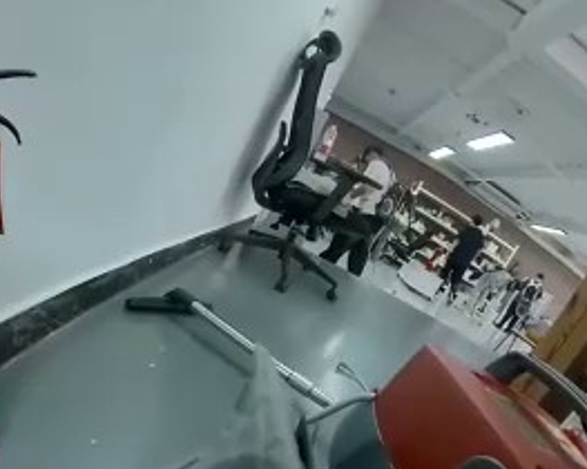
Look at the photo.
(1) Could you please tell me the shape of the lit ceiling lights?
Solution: Rectangular
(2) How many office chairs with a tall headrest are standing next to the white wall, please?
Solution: One
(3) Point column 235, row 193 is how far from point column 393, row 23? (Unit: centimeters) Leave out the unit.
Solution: 324.6
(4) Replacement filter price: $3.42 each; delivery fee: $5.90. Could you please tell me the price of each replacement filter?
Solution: $3.42
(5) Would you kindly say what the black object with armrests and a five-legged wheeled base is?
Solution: An office chair
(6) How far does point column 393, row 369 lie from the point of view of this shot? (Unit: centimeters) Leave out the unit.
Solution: 129.4
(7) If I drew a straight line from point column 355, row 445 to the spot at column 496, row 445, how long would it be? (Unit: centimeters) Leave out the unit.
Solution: 10.4
